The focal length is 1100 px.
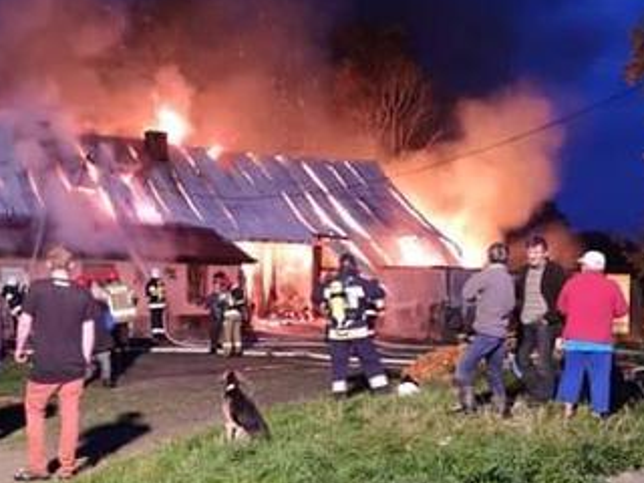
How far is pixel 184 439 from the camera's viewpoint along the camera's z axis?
9244 millimetres

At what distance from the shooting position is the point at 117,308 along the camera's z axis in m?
16.5

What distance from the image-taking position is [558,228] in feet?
149

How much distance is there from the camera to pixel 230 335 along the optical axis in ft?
66.9

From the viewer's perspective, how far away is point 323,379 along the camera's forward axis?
16183mm

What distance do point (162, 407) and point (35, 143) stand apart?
19866mm

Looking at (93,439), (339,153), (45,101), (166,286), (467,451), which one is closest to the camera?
(467,451)

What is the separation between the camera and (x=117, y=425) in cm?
1137

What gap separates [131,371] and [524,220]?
28324 mm

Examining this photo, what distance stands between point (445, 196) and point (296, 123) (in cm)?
882

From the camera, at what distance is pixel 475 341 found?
10.6m

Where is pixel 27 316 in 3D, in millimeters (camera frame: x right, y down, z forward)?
(-2283, 582, 8367)

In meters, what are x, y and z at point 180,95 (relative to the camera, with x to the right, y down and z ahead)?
(-5.39, -5.55, 41.89)

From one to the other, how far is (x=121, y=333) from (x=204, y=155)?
60.6 ft

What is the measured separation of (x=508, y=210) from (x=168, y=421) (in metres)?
32.7

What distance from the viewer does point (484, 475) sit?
6915 mm

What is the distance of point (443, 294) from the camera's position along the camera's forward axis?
31916 mm

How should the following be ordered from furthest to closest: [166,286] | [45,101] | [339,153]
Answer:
[339,153] → [45,101] → [166,286]

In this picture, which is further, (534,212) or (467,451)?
(534,212)

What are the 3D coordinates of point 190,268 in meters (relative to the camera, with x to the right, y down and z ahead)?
(-3.49, 0.72, 29.09)

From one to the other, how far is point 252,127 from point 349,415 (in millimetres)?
35868

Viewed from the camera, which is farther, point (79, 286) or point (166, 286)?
point (166, 286)

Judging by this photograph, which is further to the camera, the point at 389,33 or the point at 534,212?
the point at 389,33
